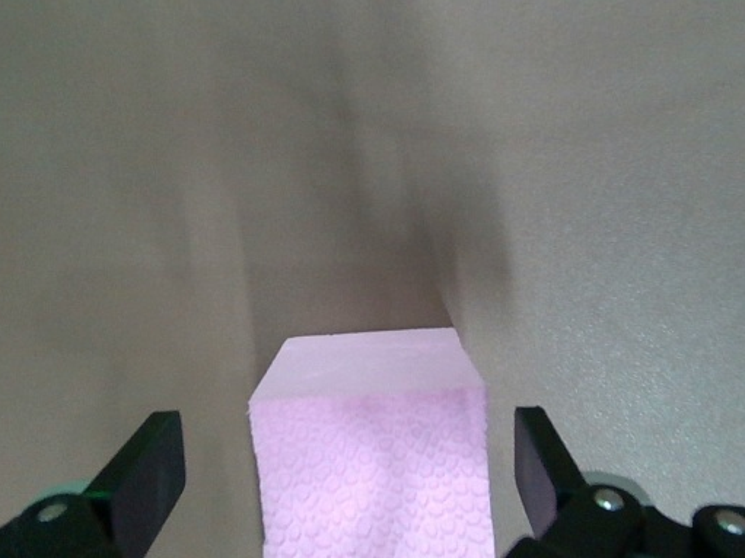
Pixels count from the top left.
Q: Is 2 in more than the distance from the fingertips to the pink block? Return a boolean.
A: True
